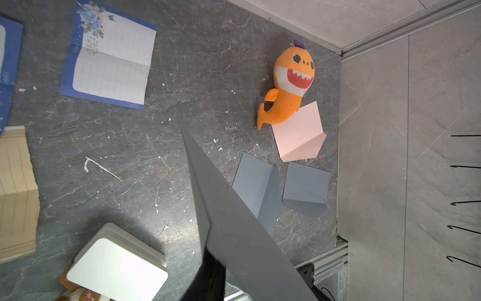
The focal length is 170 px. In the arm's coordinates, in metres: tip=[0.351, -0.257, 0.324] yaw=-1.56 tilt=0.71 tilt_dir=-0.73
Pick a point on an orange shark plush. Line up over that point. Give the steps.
Orange shark plush: at (294, 65)
Spot straight below the gripper: (168, 173)
Error right in the picture: about 0.283 m
Error up in the picture: about 0.245 m
Picture right, in the arm's axes = (cos(yaw), sin(yaw)) = (cos(-1.56), sin(-1.56)) = (0.011, -1.000)
Picture up, in the arm's axes = (-sin(yaw), cos(yaw)) = (1.000, 0.011)
Move = error right * picture right + error up * picture up = 0.283 * (0.011, -1.000) + 0.245 * (1.000, 0.011) = (0.248, -0.280) m
Goal = tip + move = (0.351, -0.257) + (0.248, -0.280) = (0.599, -0.537) m
Distance to move = sqrt(0.248^2 + (-0.280)^2) = 0.374 m
Lined up before moving (within 0.02 m)? 0.374 >= 0.02, so no
